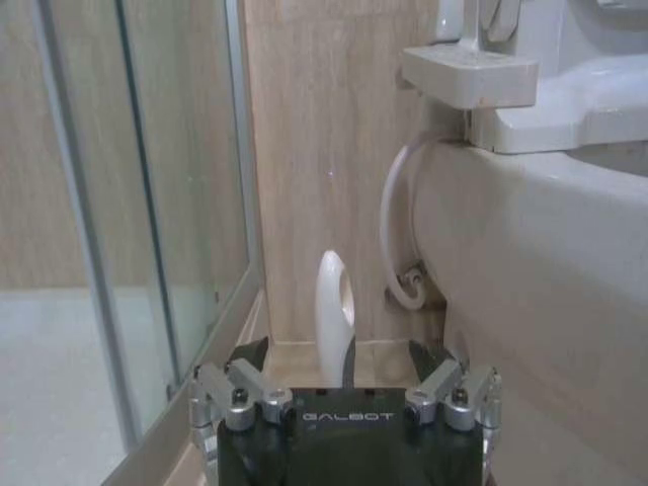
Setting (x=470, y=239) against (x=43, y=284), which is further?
(x=43, y=284)

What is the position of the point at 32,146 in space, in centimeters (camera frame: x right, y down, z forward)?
(-65.9, -17.6, 74.1)

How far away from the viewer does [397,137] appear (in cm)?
67.8

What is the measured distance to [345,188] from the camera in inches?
27.44

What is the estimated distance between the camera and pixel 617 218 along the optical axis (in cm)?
23.8

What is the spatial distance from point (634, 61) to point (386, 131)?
1.241 feet

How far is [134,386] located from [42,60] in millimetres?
256

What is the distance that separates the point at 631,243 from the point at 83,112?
1.517ft

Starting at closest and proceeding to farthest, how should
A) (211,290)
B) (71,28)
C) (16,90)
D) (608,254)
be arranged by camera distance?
(608,254), (71,28), (211,290), (16,90)

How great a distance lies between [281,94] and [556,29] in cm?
46.4

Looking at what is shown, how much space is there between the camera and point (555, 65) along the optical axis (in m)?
0.389

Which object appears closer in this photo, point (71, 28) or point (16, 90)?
point (71, 28)

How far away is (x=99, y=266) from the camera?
0.321m

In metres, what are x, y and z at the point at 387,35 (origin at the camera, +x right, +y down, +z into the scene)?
(0.126, -0.321, 0.653)

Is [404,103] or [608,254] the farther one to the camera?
[404,103]

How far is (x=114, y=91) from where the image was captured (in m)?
0.351

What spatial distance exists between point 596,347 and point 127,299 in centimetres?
45.4

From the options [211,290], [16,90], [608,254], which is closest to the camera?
[608,254]

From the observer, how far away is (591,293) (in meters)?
0.258

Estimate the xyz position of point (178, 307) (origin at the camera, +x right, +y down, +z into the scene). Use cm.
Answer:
(-22.7, 6.8, 51.1)

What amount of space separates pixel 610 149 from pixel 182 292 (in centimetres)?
59.8

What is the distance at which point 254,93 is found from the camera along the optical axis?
670 millimetres

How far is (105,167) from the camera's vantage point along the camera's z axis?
33.6 centimetres
